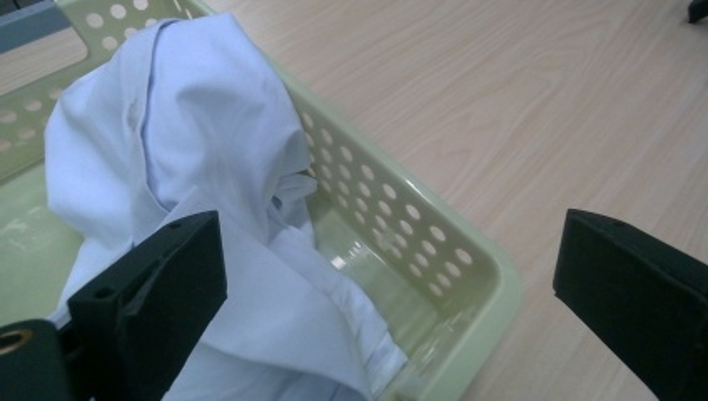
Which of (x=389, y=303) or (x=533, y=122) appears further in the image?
(x=533, y=122)

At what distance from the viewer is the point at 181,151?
0.150 m

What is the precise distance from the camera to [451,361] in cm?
12.5

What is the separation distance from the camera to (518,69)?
12.74 inches

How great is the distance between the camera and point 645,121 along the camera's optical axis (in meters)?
0.300

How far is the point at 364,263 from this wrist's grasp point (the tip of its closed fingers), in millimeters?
116

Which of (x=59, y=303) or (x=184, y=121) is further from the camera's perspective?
(x=59, y=303)

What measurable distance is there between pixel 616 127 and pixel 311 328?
298 mm

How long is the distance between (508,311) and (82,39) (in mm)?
286

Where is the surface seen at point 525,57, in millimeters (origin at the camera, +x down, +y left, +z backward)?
(-132, -157, -332)

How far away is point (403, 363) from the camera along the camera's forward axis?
0.590ft

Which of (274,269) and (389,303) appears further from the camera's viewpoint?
(389,303)

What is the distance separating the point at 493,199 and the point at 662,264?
19.6 cm

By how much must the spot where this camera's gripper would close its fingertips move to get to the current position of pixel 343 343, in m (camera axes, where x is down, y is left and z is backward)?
(0.050, 0.014, -0.032)

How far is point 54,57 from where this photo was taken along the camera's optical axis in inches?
9.17

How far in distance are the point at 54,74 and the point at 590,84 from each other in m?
0.409

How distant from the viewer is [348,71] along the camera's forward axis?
1.023ft

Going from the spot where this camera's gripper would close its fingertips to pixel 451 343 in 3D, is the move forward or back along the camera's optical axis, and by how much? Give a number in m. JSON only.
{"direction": "forward", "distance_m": 0.024}

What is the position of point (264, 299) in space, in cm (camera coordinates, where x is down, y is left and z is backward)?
(3.9, 3.6, -14.4)

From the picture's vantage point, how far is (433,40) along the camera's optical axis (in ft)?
1.105

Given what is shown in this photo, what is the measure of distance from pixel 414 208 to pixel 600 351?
149 mm

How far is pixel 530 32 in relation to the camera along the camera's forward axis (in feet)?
1.149

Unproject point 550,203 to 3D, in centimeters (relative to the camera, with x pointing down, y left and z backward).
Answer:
(0.2, -13.9, -25.6)

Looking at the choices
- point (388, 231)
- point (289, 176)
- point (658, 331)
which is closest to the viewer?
point (658, 331)

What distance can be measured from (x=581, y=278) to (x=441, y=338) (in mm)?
93

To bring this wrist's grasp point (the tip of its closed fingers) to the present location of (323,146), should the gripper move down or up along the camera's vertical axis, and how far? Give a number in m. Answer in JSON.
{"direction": "up", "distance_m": 0.037}

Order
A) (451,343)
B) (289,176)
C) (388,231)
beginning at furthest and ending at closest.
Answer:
(289,176), (388,231), (451,343)
